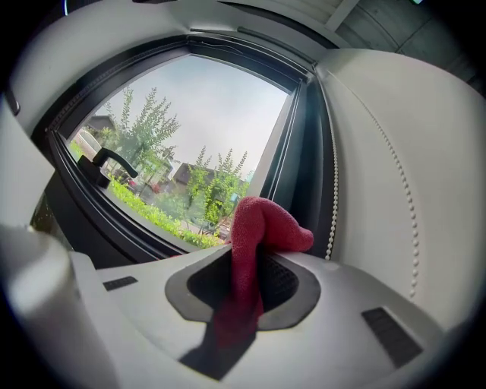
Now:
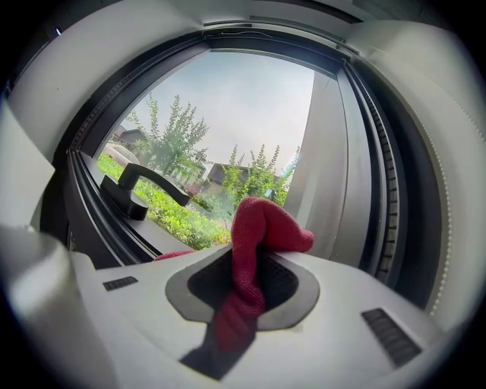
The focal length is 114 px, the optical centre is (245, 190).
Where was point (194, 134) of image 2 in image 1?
[164, 129]
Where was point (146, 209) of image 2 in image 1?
[109, 181]
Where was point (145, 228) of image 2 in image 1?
[107, 192]
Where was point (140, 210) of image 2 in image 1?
[106, 181]
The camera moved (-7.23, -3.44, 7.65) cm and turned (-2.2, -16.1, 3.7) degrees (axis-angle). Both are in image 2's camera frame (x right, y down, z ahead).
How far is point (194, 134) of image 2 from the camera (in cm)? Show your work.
Same point in image 1: (164, 129)
Lens distortion: too large to triangulate
Depth ≈ 277.9 cm
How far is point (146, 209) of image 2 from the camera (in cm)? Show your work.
Same point in image 1: (109, 181)
Lens distortion: too large to triangulate
Depth ≈ 12.4 cm
